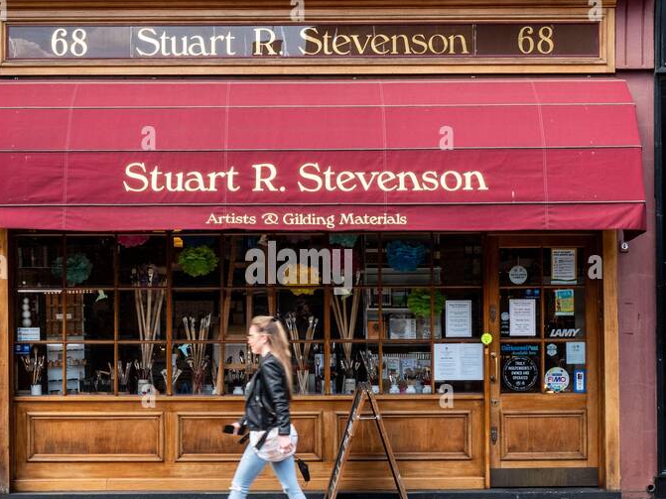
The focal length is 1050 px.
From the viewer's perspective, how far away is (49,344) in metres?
10.7

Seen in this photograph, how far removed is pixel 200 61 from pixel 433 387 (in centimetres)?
408

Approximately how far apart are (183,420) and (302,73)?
3724 mm

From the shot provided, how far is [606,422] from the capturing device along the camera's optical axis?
1057cm

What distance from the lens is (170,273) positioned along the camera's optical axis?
10753 mm

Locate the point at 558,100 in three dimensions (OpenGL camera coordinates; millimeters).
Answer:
(2194, 1445, -10407)

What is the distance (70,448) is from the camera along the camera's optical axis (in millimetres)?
10568

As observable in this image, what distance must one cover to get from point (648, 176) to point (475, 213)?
81.8 inches

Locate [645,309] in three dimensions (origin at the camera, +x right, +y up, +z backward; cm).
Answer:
(315, -61, -1064)

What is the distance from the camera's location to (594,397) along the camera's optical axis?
10700mm

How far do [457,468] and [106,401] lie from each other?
3.65 meters

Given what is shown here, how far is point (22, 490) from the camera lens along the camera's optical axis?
10464mm

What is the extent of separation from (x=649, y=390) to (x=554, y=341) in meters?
1.05

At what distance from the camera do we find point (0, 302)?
1042 cm

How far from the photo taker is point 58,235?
10.7 metres

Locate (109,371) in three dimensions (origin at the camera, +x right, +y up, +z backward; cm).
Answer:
(-231, -126, -1072)

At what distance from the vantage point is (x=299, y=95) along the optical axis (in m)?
10.4

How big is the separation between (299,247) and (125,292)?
1851mm
